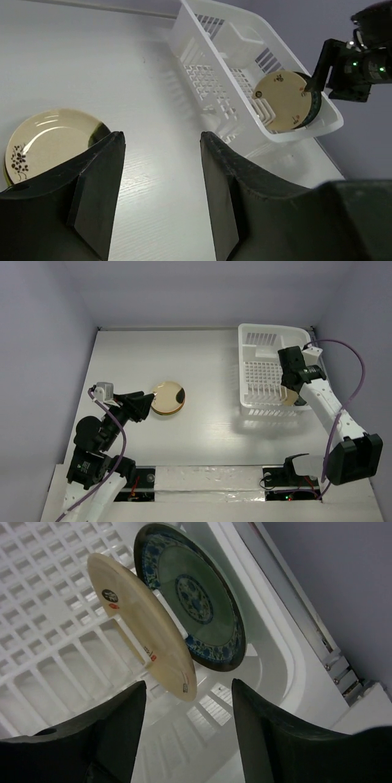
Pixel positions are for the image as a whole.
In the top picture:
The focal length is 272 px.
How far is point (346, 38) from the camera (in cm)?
75.4
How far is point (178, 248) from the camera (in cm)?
41.3
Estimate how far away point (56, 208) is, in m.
0.065
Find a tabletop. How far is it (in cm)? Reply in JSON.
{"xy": [52, 47], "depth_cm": 55.2}
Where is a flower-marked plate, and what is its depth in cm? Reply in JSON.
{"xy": [52, 143], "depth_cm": 40.3}
